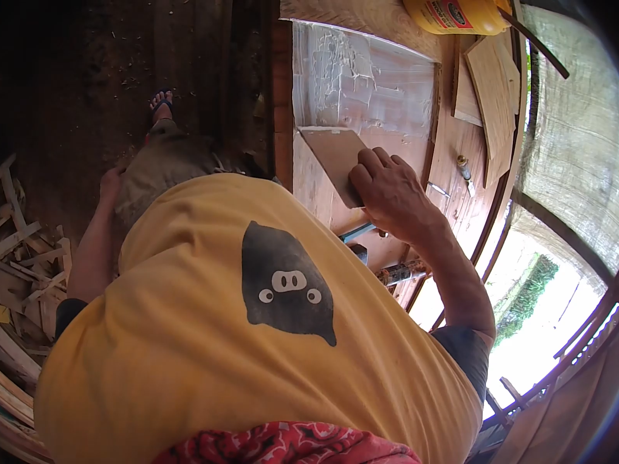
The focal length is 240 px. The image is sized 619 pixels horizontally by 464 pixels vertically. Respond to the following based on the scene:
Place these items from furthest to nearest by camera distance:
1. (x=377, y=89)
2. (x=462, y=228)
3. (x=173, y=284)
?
1. (x=462, y=228)
2. (x=377, y=89)
3. (x=173, y=284)

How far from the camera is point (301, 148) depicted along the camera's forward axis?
0.414 metres

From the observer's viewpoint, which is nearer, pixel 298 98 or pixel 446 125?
pixel 298 98

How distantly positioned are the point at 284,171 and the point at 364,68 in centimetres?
26.5

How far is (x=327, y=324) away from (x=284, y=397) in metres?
0.068

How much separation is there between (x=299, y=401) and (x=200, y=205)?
0.205m

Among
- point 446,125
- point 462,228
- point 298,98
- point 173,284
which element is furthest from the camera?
point 462,228

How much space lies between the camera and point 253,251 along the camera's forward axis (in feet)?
0.621

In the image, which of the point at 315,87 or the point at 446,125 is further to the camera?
the point at 446,125

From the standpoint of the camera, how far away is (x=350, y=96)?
1.309 ft

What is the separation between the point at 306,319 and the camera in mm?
167

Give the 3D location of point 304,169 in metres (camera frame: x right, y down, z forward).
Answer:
(-0.009, -0.117, 0.438)

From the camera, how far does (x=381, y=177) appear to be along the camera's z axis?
29.0 centimetres

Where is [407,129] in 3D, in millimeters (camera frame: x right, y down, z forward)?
(238, -240, 494)

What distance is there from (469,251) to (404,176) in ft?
3.122

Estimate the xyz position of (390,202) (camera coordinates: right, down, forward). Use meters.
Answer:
(0.103, -0.037, 0.289)

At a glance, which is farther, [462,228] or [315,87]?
[462,228]

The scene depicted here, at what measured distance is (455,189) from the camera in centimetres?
67.2

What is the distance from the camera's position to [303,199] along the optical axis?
46.8cm

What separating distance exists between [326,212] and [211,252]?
1.154 feet

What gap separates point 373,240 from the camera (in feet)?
2.054

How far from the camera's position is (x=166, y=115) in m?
0.839

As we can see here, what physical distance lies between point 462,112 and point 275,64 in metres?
0.508
